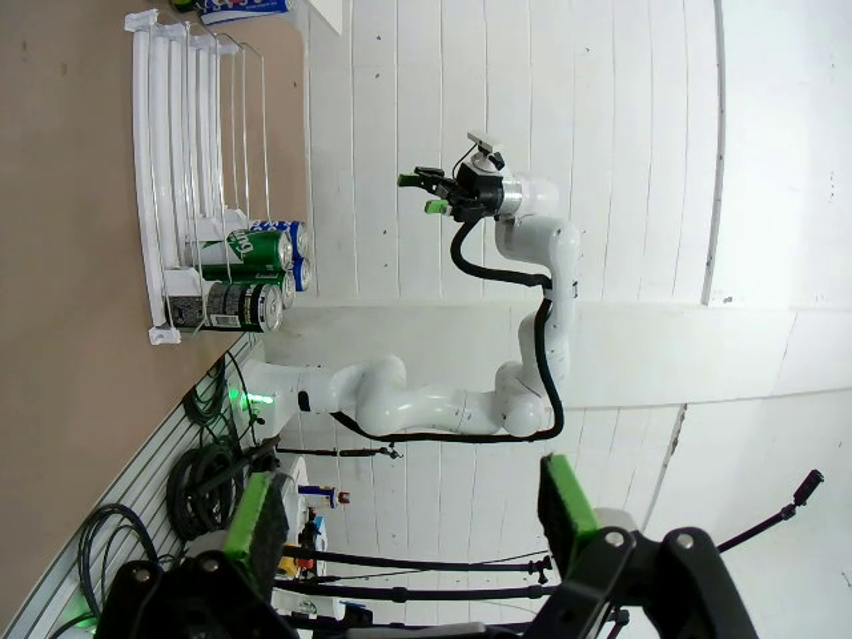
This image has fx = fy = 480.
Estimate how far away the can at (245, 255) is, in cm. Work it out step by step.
Physical size ≈ 4.8 cm
Opposite edges: (245, 270), (246, 231)
Apparent size = √((246 - 245)² + (270 - 231)²) = 39 px
Distance = focal length · physical size / apparent size = 480 · 4.8 / 39 = 59.1 cm
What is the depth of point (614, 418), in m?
2.47
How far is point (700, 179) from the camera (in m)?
2.03
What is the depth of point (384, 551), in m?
2.88
